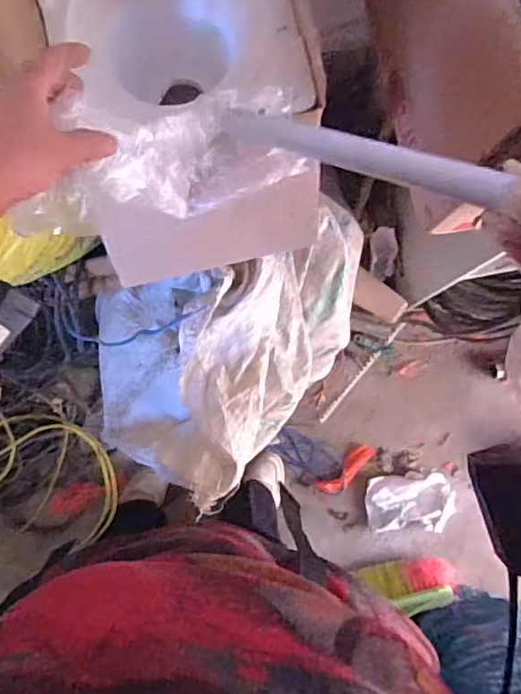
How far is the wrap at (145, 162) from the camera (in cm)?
44.8
